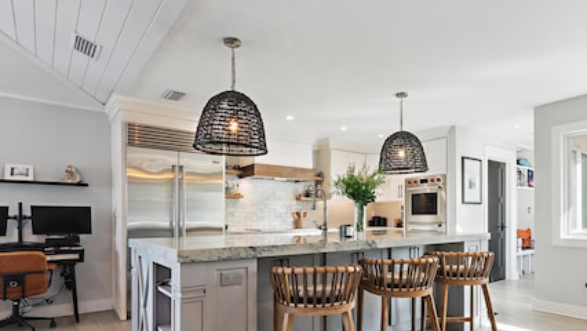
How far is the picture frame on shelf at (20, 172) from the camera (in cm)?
421.1
